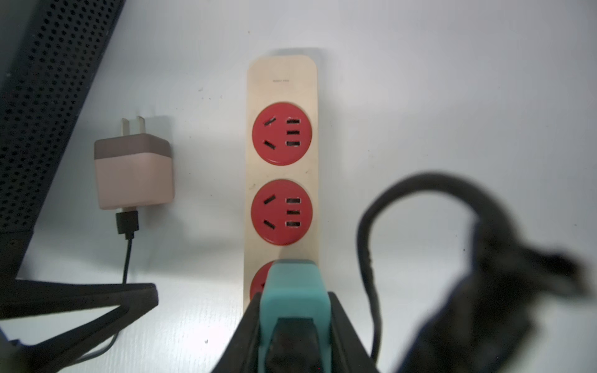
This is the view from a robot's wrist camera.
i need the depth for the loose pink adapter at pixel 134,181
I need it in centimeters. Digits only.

13.8

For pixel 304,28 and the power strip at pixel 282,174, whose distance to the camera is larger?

pixel 304,28

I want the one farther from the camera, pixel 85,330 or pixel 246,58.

pixel 246,58

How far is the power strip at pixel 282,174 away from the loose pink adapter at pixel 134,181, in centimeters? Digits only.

9.9

